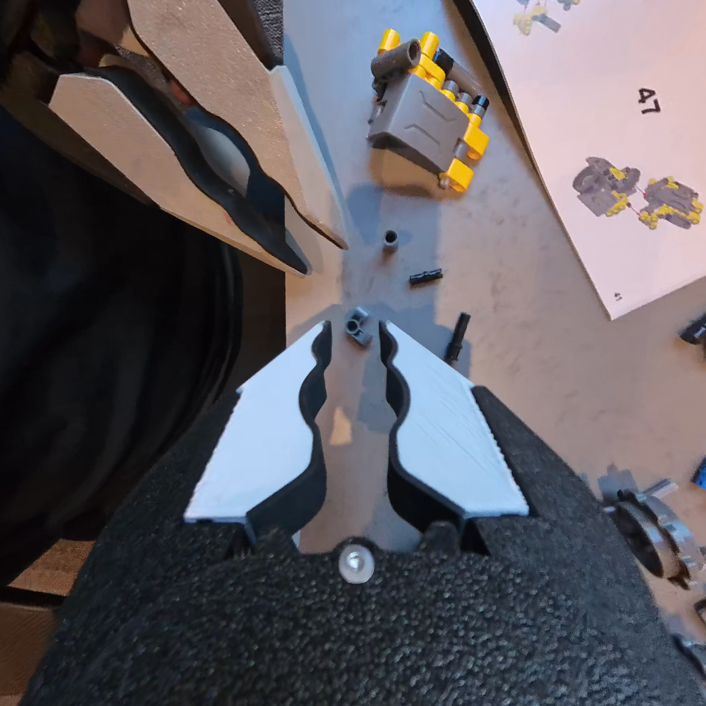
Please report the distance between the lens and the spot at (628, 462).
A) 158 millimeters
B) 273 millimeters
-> A
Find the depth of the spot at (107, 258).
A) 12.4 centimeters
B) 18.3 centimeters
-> B
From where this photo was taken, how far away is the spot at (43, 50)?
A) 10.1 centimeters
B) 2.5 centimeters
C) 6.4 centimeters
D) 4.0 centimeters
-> A
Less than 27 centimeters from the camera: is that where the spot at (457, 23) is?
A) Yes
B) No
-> A
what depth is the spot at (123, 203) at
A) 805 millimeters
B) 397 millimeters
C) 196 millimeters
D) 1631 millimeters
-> C
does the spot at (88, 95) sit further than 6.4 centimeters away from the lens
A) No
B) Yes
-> B
